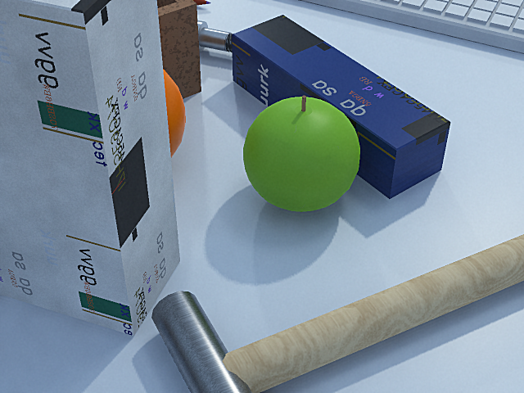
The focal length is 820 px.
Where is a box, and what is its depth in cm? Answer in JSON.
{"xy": [364, 97], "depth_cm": 55.4}
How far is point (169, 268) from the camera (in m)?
0.48
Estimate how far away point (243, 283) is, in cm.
48.5
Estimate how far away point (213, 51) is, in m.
0.68
